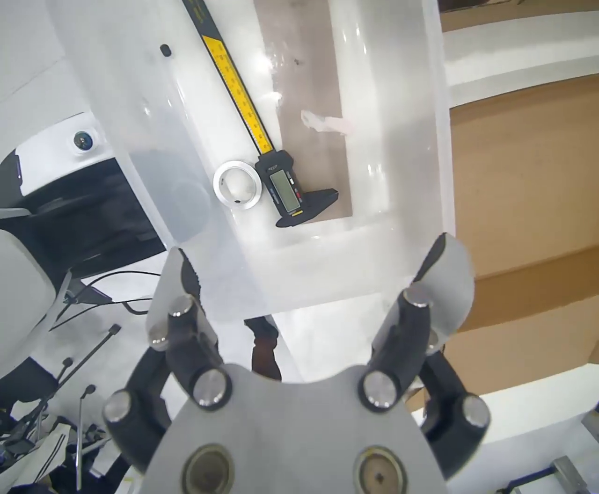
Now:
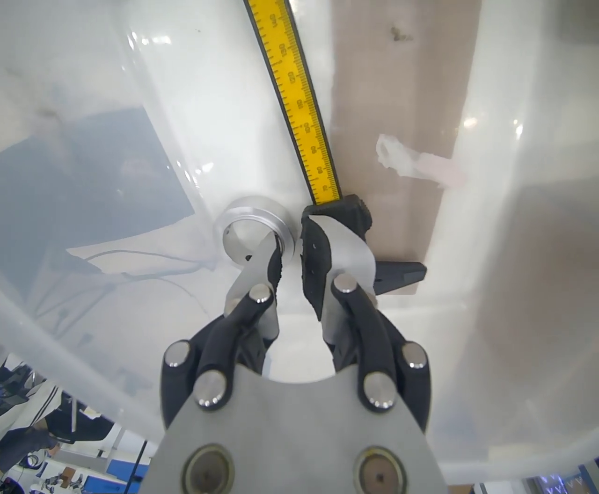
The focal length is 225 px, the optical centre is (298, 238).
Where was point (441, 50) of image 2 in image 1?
[320, 65]
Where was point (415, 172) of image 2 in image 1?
[325, 128]
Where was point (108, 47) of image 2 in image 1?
[160, 82]
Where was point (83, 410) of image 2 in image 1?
[91, 465]
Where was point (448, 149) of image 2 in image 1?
[339, 113]
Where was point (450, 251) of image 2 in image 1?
[363, 177]
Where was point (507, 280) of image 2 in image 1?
[400, 187]
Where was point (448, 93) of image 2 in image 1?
[329, 84]
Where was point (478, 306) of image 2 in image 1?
[400, 221]
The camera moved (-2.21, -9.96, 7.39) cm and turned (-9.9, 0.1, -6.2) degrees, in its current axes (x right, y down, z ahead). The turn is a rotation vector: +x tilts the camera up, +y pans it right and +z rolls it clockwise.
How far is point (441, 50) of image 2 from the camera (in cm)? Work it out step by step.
Same point in image 1: (320, 65)
Lens distortion: too large to triangulate
Depth by eye ≈ 8.4 cm
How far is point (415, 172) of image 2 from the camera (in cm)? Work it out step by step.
Same point in image 1: (325, 128)
Lens distortion: small
Without the rotation = (325, 128) rotated by (9.9, -0.1, 6.2) degrees = (343, 79)
Disparity in y = 79 - 172 = -93 px
Pixels from centre = 79 - 238 = -159 px
Depth = (focal length · move down - pixels from centre · move ahead) / disparity = (225 · (-9.96) - (-159) · 7.39) / (-93) = (-2241 - (-1175.01)) / (-93) = -1065.99 / (-93) = 11.5 cm
